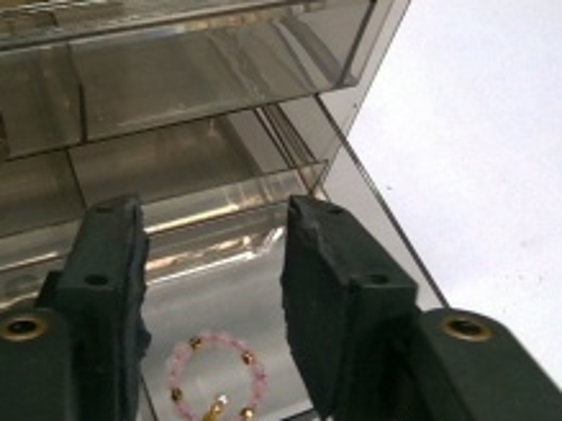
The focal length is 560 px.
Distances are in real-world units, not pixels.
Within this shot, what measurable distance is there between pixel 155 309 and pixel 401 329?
0.113m

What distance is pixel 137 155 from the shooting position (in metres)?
0.217

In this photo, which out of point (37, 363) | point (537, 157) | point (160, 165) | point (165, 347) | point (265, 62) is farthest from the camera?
point (537, 157)

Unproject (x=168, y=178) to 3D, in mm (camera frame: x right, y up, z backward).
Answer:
(-44, 13, -214)

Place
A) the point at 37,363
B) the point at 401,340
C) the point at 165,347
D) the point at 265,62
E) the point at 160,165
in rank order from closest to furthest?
the point at 37,363
the point at 401,340
the point at 265,62
the point at 165,347
the point at 160,165

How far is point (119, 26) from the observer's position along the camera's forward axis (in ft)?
0.361

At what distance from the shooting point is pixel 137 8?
113 millimetres

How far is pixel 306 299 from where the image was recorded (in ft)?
0.318

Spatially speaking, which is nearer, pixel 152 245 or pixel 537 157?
pixel 152 245

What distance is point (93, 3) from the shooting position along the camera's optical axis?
111 mm

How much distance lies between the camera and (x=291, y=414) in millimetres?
171

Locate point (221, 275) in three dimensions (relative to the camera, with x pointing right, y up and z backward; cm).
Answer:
(-2.1, -2.3, -19.3)

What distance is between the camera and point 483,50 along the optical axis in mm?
311

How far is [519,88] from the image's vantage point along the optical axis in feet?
0.976

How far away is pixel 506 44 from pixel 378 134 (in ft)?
0.362

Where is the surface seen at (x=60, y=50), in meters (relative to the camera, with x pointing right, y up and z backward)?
(-0.044, 0.032, -0.106)

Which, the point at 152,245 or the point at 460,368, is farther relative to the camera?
the point at 152,245

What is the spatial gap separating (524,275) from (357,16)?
0.438 ft

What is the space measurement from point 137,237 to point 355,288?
4.0 cm

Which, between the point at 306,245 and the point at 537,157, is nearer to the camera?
the point at 306,245

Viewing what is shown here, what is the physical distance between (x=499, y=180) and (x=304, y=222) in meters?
0.177

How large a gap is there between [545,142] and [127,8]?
221 mm

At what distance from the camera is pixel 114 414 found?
0.080 meters
